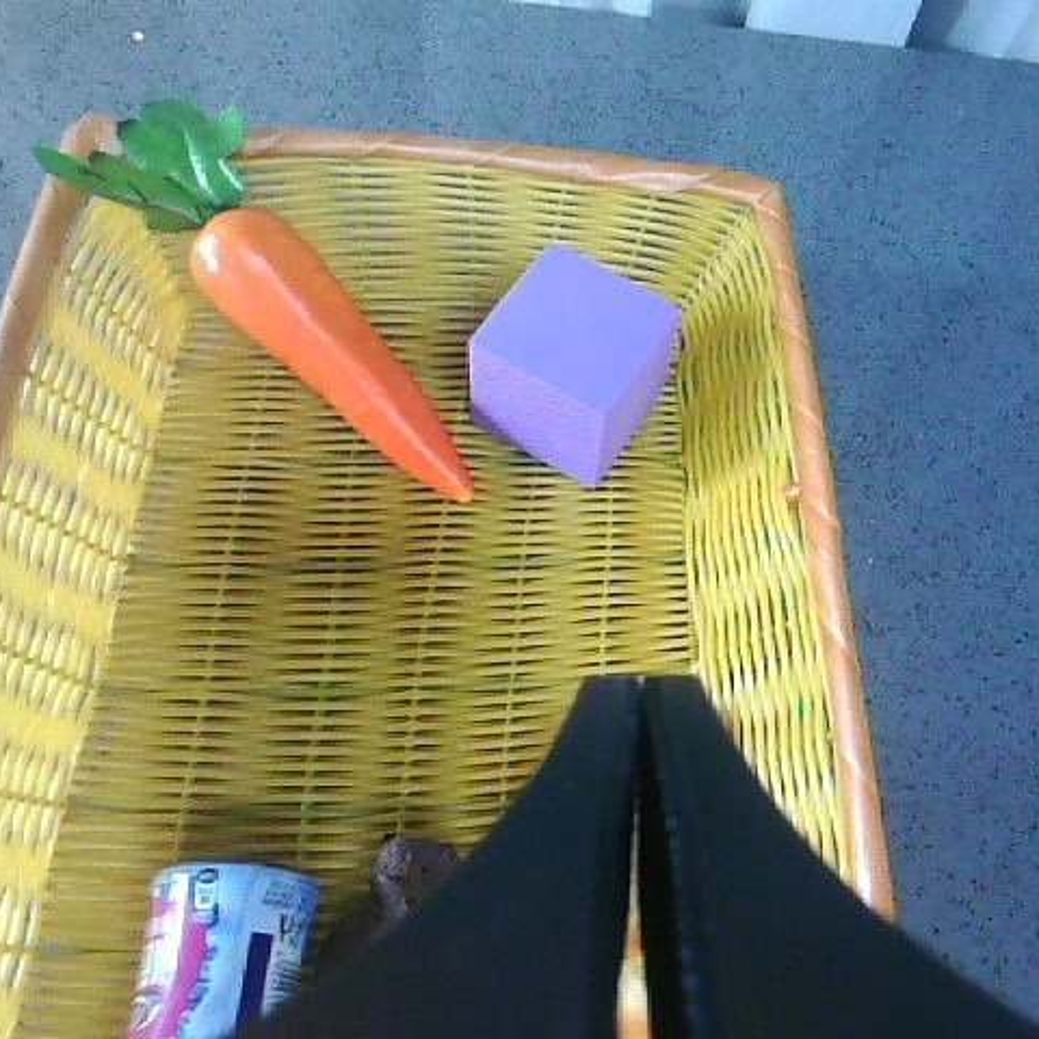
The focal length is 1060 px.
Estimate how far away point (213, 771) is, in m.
0.363
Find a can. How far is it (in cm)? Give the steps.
Pixel: (226, 953)
Edge pixels: (147, 942), (299, 968)
Span in the image = √((299 - 147)² + (968 - 942)²) = 154 px
Physical span ≈ 4.2 cm
Distance = focal length · physical span / span in the image = 1060 · 4.2 / 154 = 28.9 cm
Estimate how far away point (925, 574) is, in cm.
45.3
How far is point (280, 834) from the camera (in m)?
0.357
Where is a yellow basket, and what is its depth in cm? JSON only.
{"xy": [85, 628], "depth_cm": 36.9}
